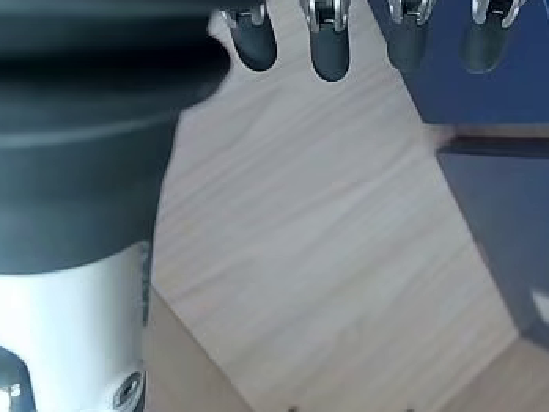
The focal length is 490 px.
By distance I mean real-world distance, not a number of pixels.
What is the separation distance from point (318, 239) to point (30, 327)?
40.3 cm

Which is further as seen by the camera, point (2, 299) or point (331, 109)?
point (331, 109)

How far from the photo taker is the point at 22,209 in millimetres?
72

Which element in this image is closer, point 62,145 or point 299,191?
point 62,145

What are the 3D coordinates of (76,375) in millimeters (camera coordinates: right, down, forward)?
(-34, 29, 92)

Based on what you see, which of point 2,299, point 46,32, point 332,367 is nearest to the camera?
point 46,32

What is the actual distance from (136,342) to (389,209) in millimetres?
428

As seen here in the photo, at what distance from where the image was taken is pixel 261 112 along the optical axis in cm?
43.5

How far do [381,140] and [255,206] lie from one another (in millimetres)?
143

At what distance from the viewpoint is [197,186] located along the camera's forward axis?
1.409ft

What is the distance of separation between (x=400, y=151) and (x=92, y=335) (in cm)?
43.9

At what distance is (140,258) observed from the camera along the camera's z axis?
9.2cm

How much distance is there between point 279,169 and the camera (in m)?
0.45

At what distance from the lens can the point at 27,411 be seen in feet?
0.31

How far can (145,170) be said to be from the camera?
0.08m

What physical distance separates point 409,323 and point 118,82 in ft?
1.72

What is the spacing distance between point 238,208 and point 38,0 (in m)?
0.39

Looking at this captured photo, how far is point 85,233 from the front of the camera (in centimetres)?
7.9

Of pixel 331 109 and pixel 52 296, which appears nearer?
pixel 52 296

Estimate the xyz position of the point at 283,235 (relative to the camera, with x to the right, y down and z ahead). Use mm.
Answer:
(10, 26, 465)

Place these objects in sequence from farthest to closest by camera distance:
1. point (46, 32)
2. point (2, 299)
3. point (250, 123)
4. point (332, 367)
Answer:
point (332, 367)
point (250, 123)
point (2, 299)
point (46, 32)

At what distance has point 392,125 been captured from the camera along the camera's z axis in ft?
1.58

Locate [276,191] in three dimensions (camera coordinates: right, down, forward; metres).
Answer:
(0.003, -0.015, 0.454)
